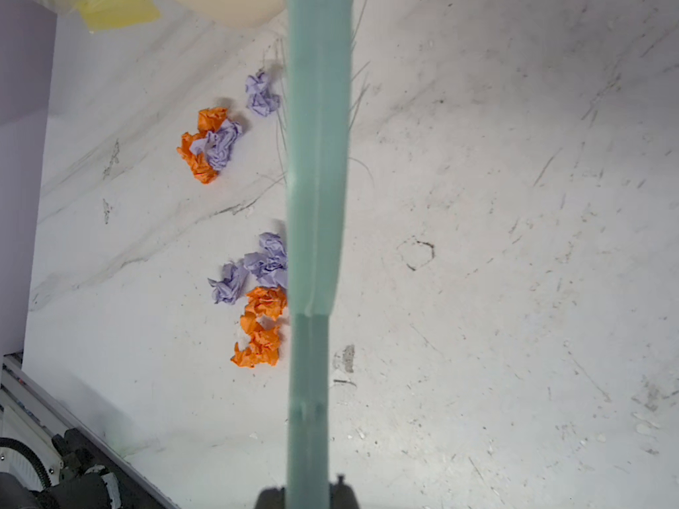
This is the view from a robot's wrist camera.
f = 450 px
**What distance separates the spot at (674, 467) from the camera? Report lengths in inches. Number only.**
9

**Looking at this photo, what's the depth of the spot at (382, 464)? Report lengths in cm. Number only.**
30

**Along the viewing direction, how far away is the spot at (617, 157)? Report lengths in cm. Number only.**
24

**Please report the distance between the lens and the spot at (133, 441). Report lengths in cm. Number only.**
45

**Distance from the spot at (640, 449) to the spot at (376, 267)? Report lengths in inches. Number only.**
6

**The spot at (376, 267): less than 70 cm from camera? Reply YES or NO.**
YES

